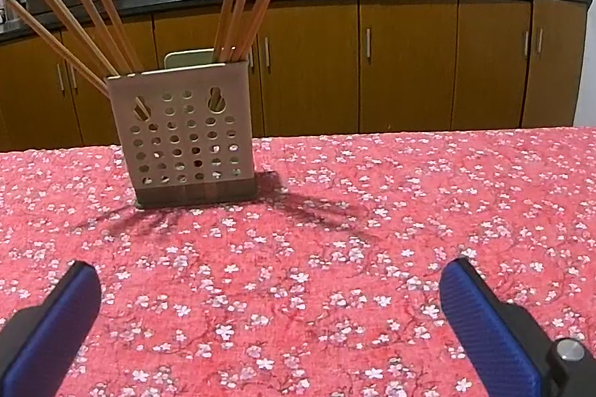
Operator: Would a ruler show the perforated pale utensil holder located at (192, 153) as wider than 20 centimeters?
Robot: No
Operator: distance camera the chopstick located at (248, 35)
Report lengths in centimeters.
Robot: Approximately 34.5 centimeters
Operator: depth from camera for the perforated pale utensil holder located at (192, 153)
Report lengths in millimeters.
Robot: Approximately 392 millimeters
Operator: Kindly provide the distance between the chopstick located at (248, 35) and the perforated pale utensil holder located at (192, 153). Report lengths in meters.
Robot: Approximately 0.125 meters
